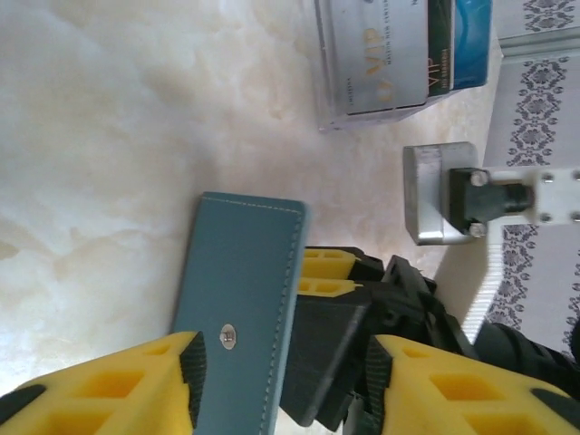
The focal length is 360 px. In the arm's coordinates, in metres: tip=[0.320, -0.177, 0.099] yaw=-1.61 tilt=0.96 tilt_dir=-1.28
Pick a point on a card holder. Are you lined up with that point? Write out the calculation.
Card holder: pixel (240, 290)
Going straight down, the gripper lands at: (118, 281)
Error right in the picture ≈ 0.025 m
Error up in the picture ≈ -0.001 m
Picture right, in the arm's axes = (cos(yaw), sin(yaw)) = (cos(-1.61), sin(-1.61)) = (-0.039, -0.999)
Picture up, in the arm's axes = (-sin(yaw), cos(yaw)) = (0.999, -0.039)
Move = error right × picture right + error up × picture up = 0.025 × (-0.039, -0.999) + (-0.001) × (0.999, -0.039) = (-0.002, -0.025) m
New position = tip + move = (0.320, -0.177) + (-0.002, -0.025) = (0.318, -0.202) m
Length of the move = √((-0.002)² + (-0.025)²) = 0.025 m
Lined up (within 0.02 m)? 0.025 ≥ 0.02, so no
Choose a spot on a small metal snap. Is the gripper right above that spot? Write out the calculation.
Small metal snap: pixel (228, 337)
Going straight down, the gripper lands at: (118, 281)
Error right in the picture ≈ 0.020 m
Error up in the picture ≈ -0.019 m
Picture right, in the arm's axes = (cos(yaw), sin(yaw)) = (cos(-1.61), sin(-1.61)) = (-0.039, -0.999)
Picture up, in the arm's axes = (-sin(yaw), cos(yaw)) = (0.999, -0.039)
Move = error right × picture right + error up × picture up = 0.020 × (-0.039, -0.999) + (-0.019) × (0.999, -0.039) = (-0.020, -0.019) m
New position = tip + move = (0.320, -0.177) + (-0.020, -0.019) = (0.300, -0.196) m
Length of the move = √((-0.020)² + (-0.019)²) = 0.028 m
Lined up (within 0.02 m)? 0.028 ≥ 0.02, so no
